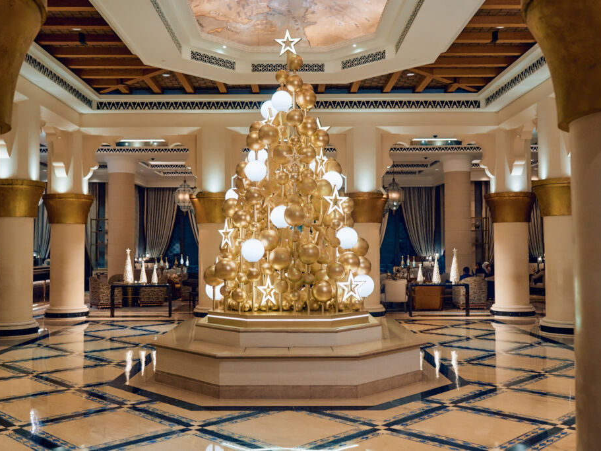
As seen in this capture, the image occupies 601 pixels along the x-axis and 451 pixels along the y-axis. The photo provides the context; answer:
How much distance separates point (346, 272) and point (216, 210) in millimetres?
4849

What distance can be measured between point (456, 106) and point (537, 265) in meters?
7.58

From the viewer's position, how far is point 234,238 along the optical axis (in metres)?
5.50

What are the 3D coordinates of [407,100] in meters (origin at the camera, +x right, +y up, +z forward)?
(1.85, 2.17, 9.76)

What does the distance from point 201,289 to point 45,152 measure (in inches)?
258

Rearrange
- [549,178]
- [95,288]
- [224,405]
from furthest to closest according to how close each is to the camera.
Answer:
[95,288] → [549,178] → [224,405]

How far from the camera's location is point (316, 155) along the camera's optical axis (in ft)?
19.0

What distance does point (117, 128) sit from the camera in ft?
32.3

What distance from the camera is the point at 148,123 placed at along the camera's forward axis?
9.79 m

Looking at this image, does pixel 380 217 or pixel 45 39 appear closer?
pixel 45 39

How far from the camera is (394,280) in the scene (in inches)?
465

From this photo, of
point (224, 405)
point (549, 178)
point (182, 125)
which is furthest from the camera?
point (182, 125)

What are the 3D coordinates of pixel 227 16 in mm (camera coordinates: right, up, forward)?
(-917, 2618, 7000)

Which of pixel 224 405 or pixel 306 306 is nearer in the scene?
pixel 224 405

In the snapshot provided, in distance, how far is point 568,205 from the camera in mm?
7758

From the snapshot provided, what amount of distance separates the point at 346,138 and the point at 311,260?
213 inches

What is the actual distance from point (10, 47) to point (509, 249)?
9305mm

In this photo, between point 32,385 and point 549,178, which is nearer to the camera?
point 32,385

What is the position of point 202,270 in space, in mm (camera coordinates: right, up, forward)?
(-1780, -812, 10110)

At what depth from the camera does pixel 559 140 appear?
7.95 metres

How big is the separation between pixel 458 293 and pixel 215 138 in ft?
19.7

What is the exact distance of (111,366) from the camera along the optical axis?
19.1ft

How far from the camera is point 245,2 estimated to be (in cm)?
663
